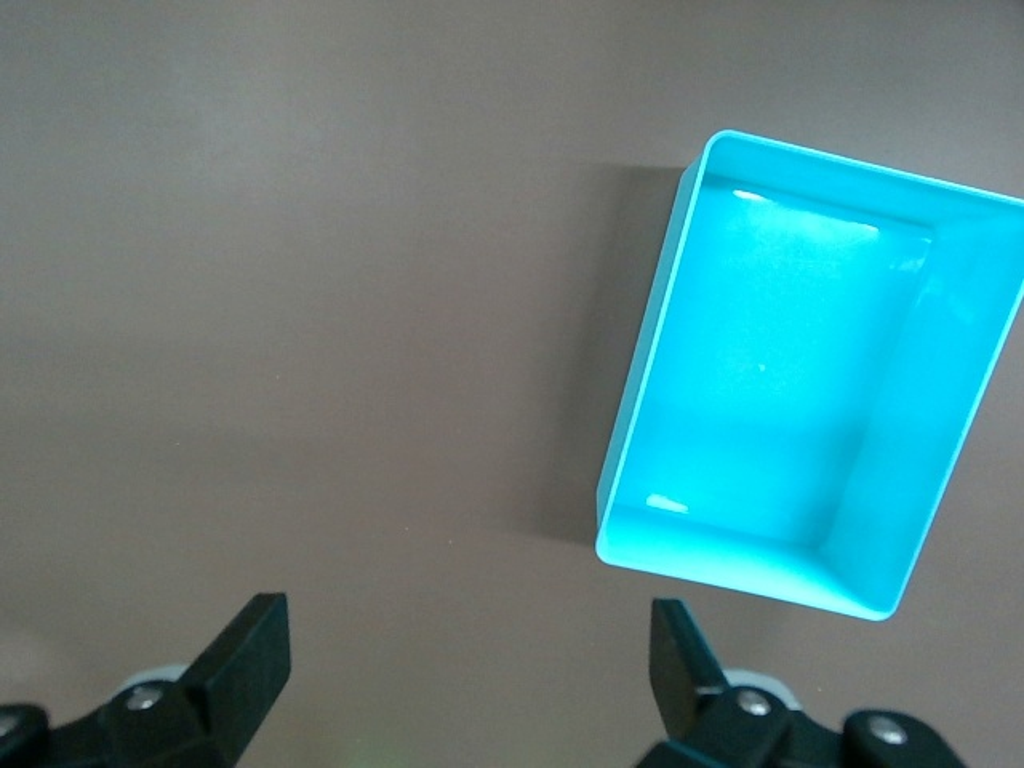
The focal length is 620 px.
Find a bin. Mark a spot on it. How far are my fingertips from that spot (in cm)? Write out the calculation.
Where the fingertips would meet: at (475, 611), depth ≈ 16.4 cm
Bin: at (901, 466), depth ≈ 50.0 cm
Forward = object depth - fingertip depth = 50.0 - 16.4 = 33.6 cm
Right of the fingertips ≈ 32.5 cm
Down from the fingertips ≈ 0.5 cm
Distance = √(forward² + right² + down²) = √(33.6² + 32.5² + 0.5²) = 46.7 cm
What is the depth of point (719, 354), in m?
0.538
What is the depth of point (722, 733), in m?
0.097
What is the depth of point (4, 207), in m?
0.522
